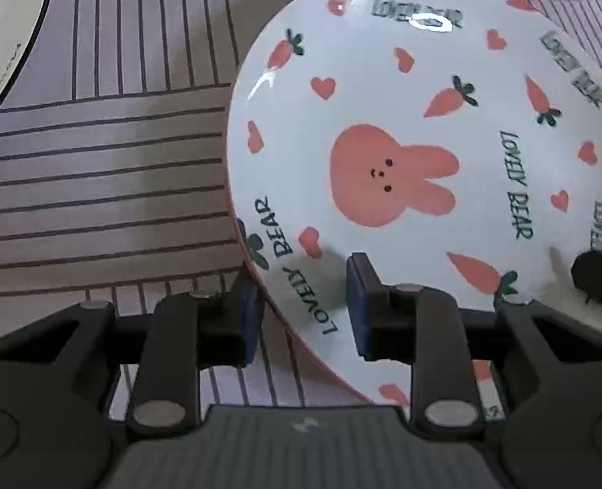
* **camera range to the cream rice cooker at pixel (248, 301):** cream rice cooker not found
* **straight-line distance the spot at pixel (597, 115) to the spot at pixel (91, 207):** 235 mm
* **the bunny-and-carrot plate at pixel (437, 168) depth (from camera):** 205 mm
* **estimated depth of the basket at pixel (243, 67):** no basket in this image
* **camera depth of the striped mat at pixel (110, 141):** 191 mm
* **the spot at pixel (141, 32) depth:** 201 mm
